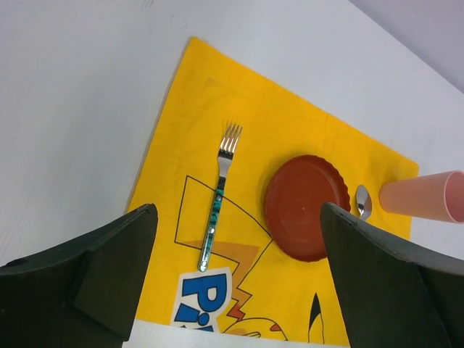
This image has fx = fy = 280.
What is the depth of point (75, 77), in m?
0.348
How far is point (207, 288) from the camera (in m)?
0.394
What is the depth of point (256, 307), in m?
0.423
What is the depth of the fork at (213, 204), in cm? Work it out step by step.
Real size ≈ 21.6 cm
Opposite edges: (198, 268), (234, 124)
Apparent size = sqrt((234 - 198)^2 + (268 - 124)^2) = 148 px
Distance from the camera = focal length * real size / apparent size = 280 * 21.6 / 148 = 40.9 cm
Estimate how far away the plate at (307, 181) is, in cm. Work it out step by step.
Real size ≈ 17.3 cm
Opposite edges: (282, 250), (327, 161)
Apparent size = sqrt((327 - 282)^2 + (250 - 161)^2) = 100 px
Distance from the camera = focal length * real size / apparent size = 280 * 17.3 / 100 = 48.4 cm
